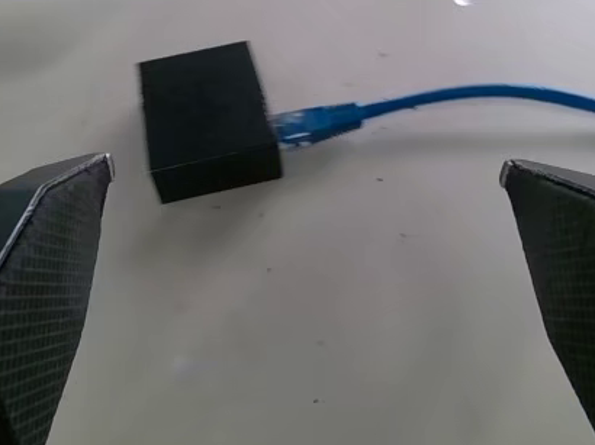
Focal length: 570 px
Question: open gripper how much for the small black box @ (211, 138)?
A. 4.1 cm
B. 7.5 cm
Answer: A

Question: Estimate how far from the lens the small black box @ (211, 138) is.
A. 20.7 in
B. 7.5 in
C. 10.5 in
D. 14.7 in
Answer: B

